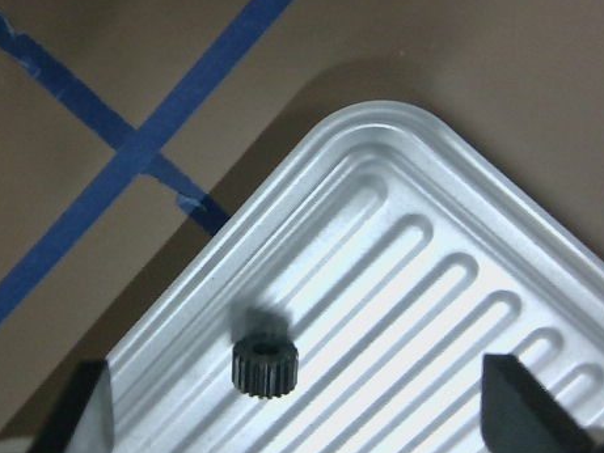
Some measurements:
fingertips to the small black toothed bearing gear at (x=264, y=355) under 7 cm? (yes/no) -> Yes
